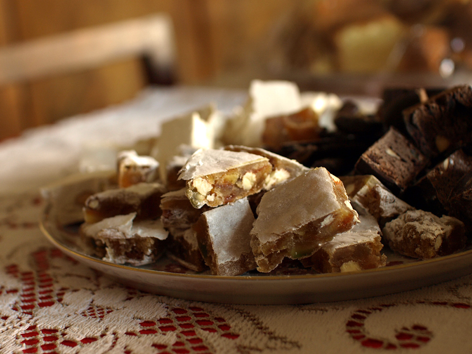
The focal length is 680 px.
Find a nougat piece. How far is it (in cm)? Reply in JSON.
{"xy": [299, 218], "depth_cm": 22.8}
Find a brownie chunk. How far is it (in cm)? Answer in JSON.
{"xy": [392, 161], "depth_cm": 27.0}
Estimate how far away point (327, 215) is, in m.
0.226
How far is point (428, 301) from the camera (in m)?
0.227
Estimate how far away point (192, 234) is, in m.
0.253
